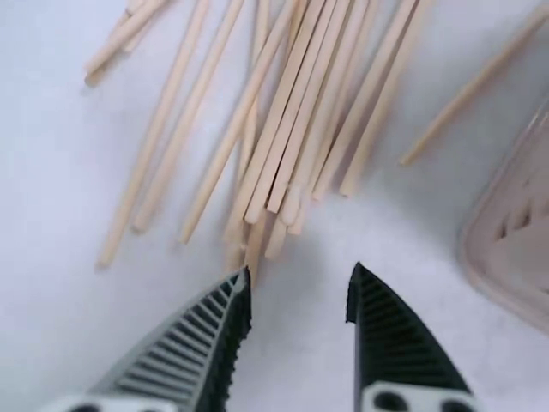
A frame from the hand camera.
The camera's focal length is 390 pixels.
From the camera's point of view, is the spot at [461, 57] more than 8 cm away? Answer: Yes
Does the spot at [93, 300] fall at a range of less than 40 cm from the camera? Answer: Yes
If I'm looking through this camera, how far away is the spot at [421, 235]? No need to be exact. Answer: Approximately 15 cm
